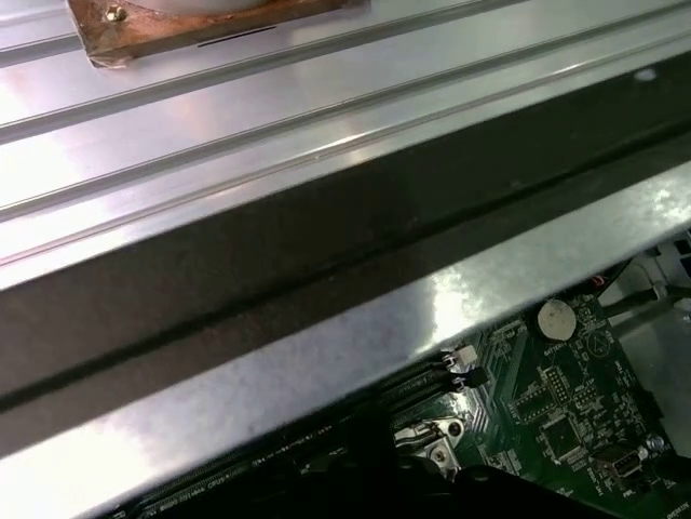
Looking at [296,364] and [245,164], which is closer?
[296,364]

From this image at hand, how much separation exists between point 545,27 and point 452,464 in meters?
0.262

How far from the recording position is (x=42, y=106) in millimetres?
206

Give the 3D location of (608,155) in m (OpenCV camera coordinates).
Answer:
(0.028, -0.012, 0.045)

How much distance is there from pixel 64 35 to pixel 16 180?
0.266 feet

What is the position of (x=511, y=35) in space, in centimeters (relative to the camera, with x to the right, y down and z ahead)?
(10.3, -14.2, 26.1)

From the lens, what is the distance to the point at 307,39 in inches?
9.42

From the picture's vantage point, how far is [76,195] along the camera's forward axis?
20.0 centimetres

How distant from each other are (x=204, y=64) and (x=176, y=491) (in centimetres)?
20.4

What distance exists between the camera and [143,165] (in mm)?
208

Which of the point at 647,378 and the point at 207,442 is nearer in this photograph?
the point at 207,442

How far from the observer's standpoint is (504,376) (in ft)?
0.642

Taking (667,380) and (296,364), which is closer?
(296,364)

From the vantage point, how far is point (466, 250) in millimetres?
41

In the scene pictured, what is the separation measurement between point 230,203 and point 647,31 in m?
0.294

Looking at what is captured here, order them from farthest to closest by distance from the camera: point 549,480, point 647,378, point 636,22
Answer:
point 636,22
point 647,378
point 549,480

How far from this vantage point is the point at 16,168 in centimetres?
19.7

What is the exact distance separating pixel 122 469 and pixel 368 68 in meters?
0.246

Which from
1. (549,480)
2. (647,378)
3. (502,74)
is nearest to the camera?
(549,480)

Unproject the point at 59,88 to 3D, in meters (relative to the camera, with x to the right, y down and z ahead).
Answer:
(-0.141, -0.088, 0.210)

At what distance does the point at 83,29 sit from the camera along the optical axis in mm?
211

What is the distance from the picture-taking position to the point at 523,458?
0.621ft

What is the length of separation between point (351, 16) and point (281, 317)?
0.257 meters
